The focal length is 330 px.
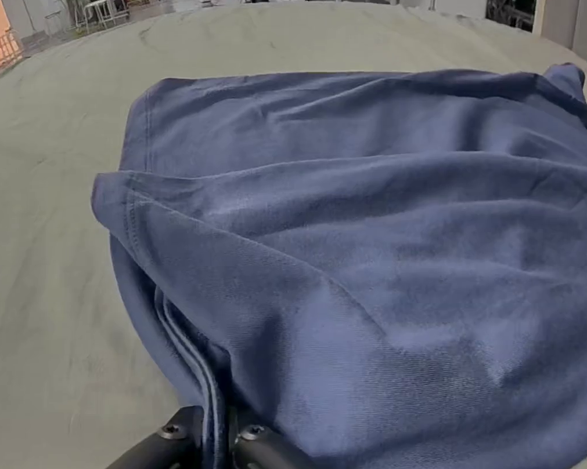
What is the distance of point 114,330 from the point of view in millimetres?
110

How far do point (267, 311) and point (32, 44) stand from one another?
723.8 cm

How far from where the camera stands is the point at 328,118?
0.695ft

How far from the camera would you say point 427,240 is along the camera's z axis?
138 mm

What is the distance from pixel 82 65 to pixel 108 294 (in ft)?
1.535

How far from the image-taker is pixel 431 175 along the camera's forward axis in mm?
163

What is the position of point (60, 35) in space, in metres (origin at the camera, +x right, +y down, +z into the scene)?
(-3.771, -3.696, 4.129)

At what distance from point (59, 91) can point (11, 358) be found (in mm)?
363

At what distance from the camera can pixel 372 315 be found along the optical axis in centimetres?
11.3

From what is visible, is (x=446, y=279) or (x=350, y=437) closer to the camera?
(x=350, y=437)

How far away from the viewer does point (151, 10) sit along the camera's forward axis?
4.302 m

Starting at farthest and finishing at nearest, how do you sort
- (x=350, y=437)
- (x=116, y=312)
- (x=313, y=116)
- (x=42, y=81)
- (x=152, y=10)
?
(x=152, y=10), (x=42, y=81), (x=313, y=116), (x=116, y=312), (x=350, y=437)

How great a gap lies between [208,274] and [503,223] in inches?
5.54

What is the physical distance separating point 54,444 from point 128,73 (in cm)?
37.9

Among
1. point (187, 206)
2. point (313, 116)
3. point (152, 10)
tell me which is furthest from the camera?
point (152, 10)

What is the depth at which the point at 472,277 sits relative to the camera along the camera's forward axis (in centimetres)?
12.6

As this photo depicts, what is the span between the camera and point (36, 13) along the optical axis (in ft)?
13.187

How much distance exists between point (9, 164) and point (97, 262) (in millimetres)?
171

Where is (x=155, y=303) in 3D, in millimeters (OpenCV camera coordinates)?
(-51, 26, 114)

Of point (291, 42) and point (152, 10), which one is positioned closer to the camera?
point (291, 42)

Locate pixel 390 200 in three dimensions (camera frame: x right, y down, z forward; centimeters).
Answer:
(4.6, -1.6, 15.4)

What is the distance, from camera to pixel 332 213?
0.148 meters

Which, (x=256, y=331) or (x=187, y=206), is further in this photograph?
(x=187, y=206)
